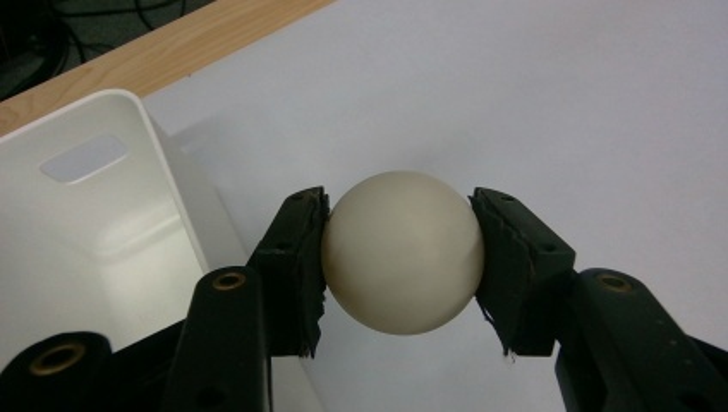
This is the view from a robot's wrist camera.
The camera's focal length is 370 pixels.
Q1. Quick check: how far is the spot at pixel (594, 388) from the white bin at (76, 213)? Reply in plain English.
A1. The distance is about 271mm.

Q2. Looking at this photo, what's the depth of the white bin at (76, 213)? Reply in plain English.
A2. Close to 225mm.

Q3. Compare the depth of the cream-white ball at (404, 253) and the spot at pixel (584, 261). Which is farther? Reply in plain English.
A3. Farther: the spot at pixel (584, 261)

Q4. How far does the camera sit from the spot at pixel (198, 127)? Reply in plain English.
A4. Roughly 287mm from the viewpoint.

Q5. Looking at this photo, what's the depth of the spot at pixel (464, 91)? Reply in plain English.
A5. Its depth is about 279mm.

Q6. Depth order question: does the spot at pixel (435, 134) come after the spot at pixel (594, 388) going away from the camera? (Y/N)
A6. Y

